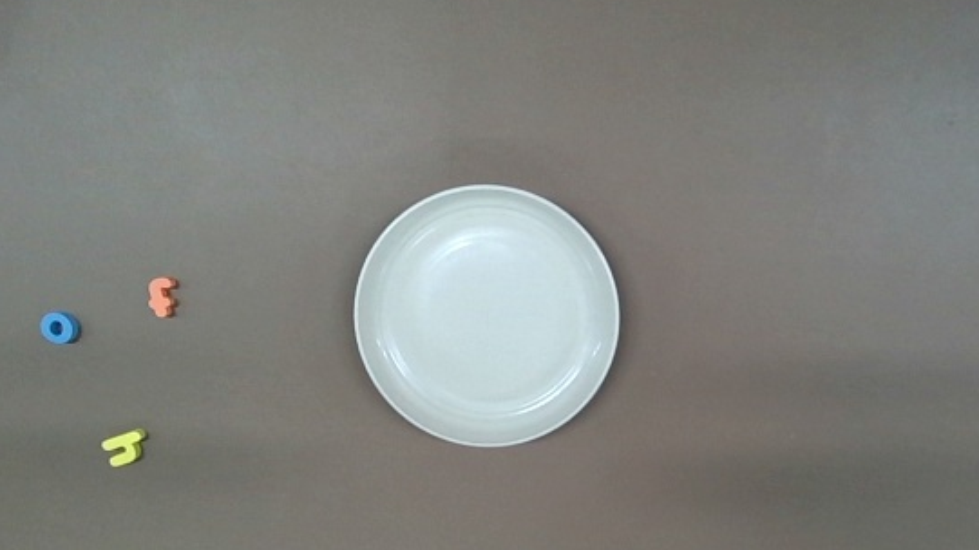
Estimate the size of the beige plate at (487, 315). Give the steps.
Real size ≈ 20.0 cm
Edge pixels: (353, 316), (619, 316)
Size in pixels = 619 - 353 = 266 px
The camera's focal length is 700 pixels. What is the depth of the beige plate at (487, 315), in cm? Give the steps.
Depth = focal length · real size / size in pixels = 700 · 20.0 / 266 = 52.6 cm
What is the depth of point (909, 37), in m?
0.508
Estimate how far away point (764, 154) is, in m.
0.524
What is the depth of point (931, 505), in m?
0.572
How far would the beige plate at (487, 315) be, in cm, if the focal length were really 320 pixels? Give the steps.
Depth = focal length · real size / size in pixels = 320 · 20.0 / 266 = 24.1 cm
